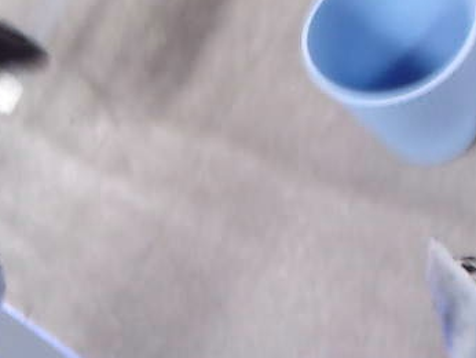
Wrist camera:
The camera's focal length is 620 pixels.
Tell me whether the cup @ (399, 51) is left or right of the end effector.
right

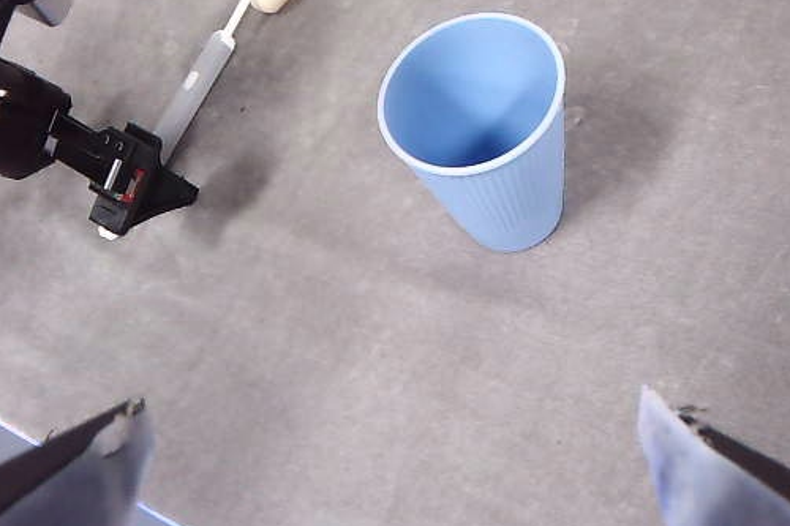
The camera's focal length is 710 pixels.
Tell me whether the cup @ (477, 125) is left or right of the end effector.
right

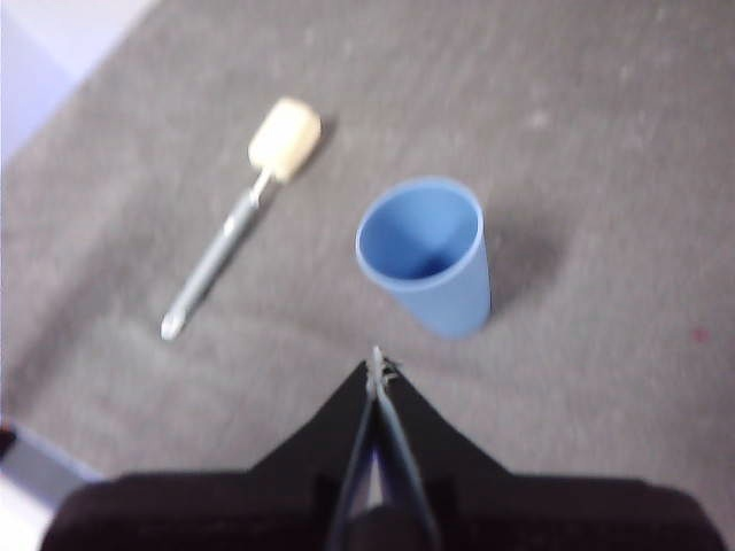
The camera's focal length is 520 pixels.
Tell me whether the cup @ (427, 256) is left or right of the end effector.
right

